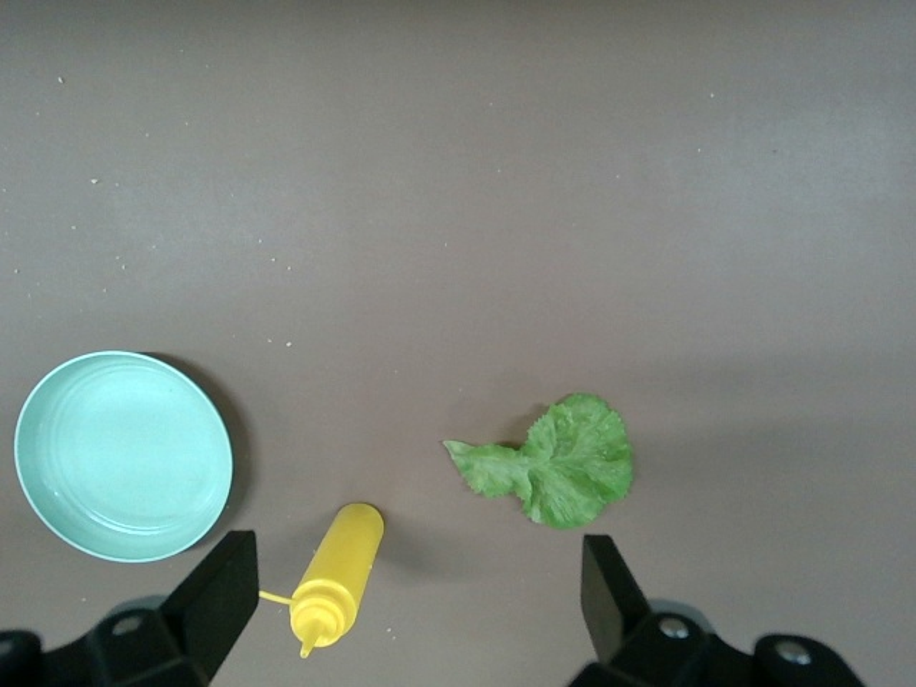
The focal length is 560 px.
### Taking image rows numbered from the bottom, is the row of the yellow squeeze bottle at pixel 325,600 minus the row of the green lettuce leaf at pixel 570,468 positive or negative?
Negative

### To have a horizontal scan of the image reach the green lettuce leaf at pixel 570,468 before the yellow squeeze bottle at pixel 325,600, should it begin at the right or left edge?
Right

### If the column index for the yellow squeeze bottle at pixel 325,600 were accidentally copied from the green lettuce leaf at pixel 570,468, would it be too large or too small, with columns numbered left to right?
Too large

### If you index the photo as a matrix with rows counted from the top, does the green lettuce leaf at pixel 570,468 sit in an earlier row than the yellow squeeze bottle at pixel 325,600?
Yes

### In an unaltered print of this photo, which half, right or left, should you tell a friend to check for the mint green plate at pixel 122,444?
Left

